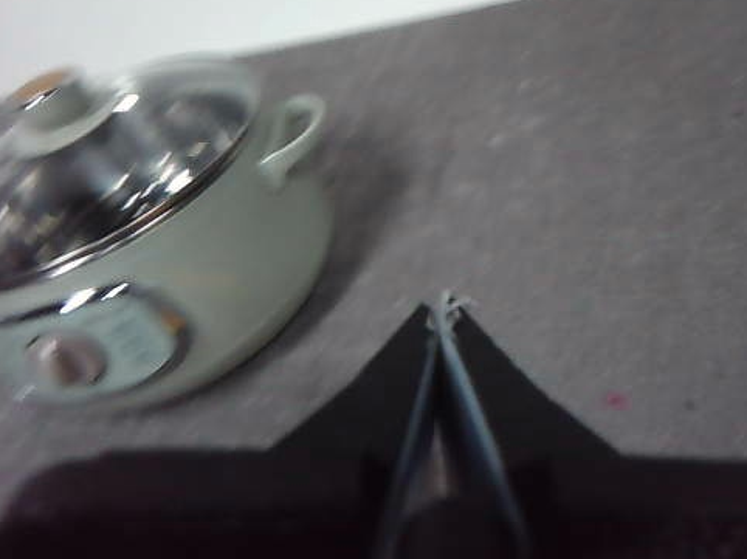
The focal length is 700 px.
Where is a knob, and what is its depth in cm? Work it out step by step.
Location: (67, 358)
Opposite edges: (30, 360), (106, 360)
Size in pixels = 106 - 30 = 76 px
Real size: about 4.0 cm
Distance = focal length * real size / size in pixels = 700 * 4.0 / 76 = 36.8 cm
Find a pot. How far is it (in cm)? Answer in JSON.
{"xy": [135, 237], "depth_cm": 36.3}
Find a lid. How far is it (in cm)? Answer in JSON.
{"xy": [16, 209], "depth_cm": 49.3}
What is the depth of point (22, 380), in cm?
39.2
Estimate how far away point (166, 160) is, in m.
0.54
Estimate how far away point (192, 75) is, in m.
0.51
